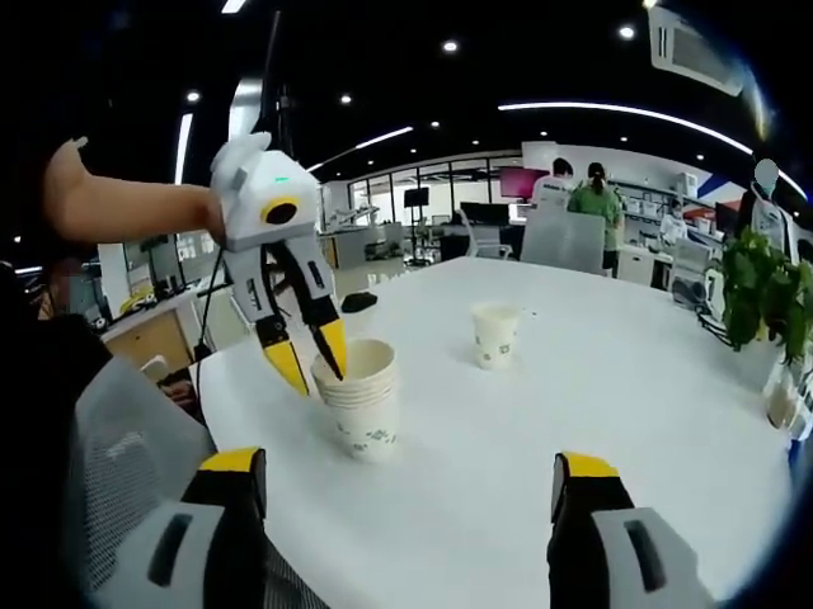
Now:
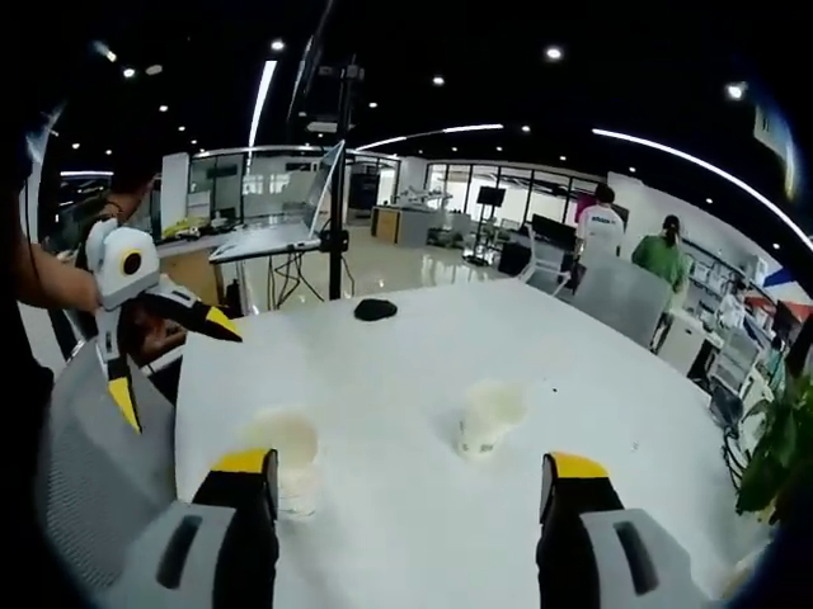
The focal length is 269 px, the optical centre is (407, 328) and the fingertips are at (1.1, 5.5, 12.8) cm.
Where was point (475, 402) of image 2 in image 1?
[481, 315]
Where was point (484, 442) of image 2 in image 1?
[501, 343]
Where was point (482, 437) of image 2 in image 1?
[497, 340]
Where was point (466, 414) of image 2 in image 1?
[478, 327]
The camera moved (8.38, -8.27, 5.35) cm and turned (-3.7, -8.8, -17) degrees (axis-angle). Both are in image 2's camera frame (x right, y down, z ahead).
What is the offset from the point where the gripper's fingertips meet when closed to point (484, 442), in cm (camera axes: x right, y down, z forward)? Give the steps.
Match in image 1: (501, 343)
Lens distortion: too large to triangulate
Depth by eye ≈ 27.2 cm
Right of the camera ≈ 8.6 cm
Down from the camera ≈ 12.7 cm
Offset = (right, down, depth) - fingertips = (8.6, 12.7, 27.2) - (1.1, 5.5, 12.8) = (7.5, 7.2, 14.4) cm
Between the fingers? no
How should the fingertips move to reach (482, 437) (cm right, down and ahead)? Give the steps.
Match in image 1: (497, 340)
Lens distortion: too large to triangulate
Depth by eye ≈ 26.6 cm
Right of the camera ≈ 8.1 cm
Down from the camera ≈ 11.7 cm
Offset = (right, down, depth) - fingertips = (8.1, 11.7, 26.6) - (1.1, 5.5, 12.8) = (7.0, 6.2, 13.8) cm
Between the fingers? no
